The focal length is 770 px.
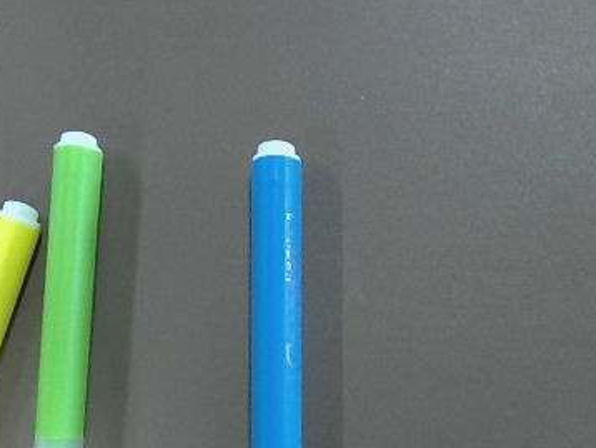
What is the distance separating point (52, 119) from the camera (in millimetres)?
265

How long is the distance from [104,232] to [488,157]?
0.127m

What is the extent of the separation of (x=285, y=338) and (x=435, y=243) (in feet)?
0.182

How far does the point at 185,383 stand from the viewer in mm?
241

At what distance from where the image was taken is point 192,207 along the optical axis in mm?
252

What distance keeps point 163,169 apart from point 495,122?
10.8cm

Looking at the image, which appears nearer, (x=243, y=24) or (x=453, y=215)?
(x=453, y=215)

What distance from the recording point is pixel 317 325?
0.786ft

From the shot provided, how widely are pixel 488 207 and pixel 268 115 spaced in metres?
0.077

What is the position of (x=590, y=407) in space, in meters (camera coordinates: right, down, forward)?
(0.086, 0.054, 0.225)

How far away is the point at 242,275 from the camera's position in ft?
0.806

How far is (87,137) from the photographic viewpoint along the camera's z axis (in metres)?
0.252

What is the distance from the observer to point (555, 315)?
23.1 cm

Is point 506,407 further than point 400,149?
No

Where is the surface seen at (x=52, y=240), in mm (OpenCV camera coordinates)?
(-78, 5, 244)

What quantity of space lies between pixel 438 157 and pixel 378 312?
0.053 metres

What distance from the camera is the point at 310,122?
25.3 cm

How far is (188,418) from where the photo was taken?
238 millimetres

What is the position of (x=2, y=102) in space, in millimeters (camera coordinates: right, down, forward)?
(-103, -42, 269)
